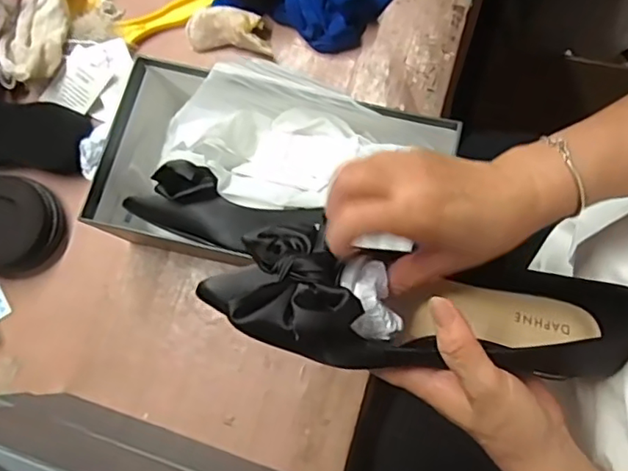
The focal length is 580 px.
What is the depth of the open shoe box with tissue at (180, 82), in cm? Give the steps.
Edges: (128, 80), (457, 147)
Actual span ≈ 30.7 cm
Span in the image = √((457 - 128)² + (147 - 80)²) = 336 px
Depth = focal length · actual span / span in the image = 580 · 30.7 / 336 = 53.0 cm
